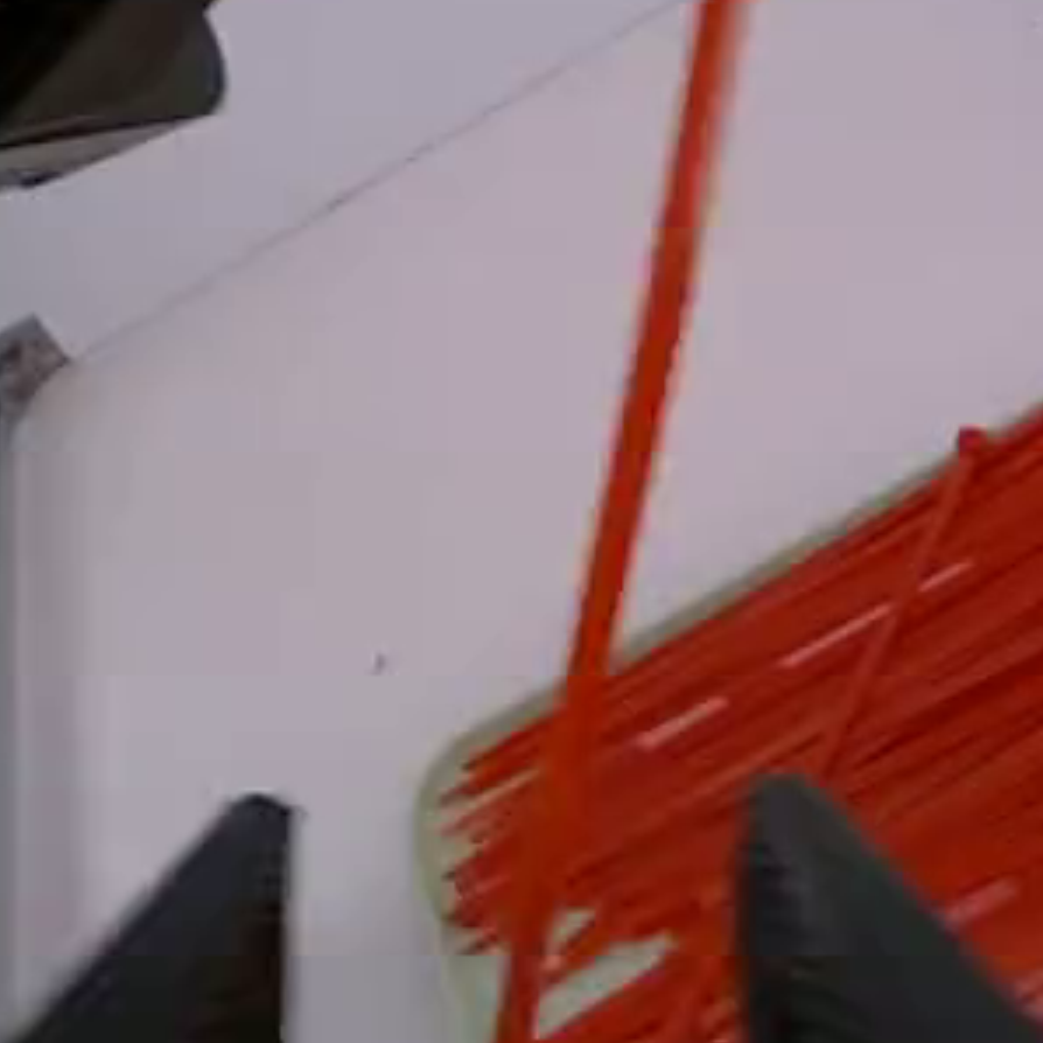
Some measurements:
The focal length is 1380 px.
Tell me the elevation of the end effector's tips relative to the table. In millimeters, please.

I'd estimate 291 millimetres.

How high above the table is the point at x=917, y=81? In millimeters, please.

It's 0 millimetres up.

